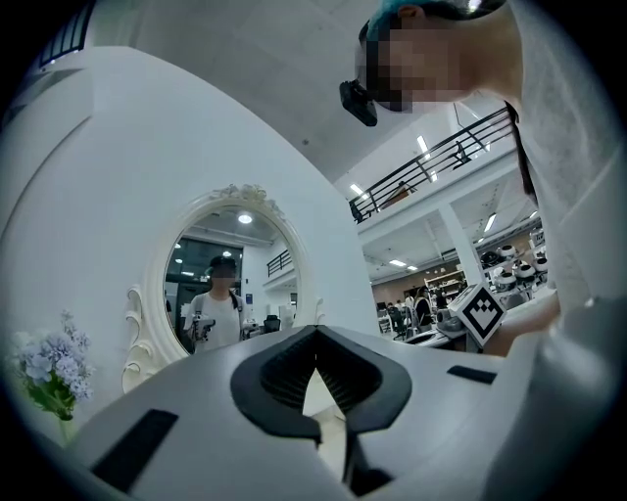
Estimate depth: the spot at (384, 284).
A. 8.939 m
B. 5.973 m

B. 5.973 m

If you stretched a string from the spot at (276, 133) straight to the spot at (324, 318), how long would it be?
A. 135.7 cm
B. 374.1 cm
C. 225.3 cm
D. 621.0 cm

A. 135.7 cm

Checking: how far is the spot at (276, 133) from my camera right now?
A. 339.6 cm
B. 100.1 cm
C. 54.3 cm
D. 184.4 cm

B. 100.1 cm

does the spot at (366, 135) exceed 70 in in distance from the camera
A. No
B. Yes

B. Yes

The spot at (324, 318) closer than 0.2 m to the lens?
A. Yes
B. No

B. No

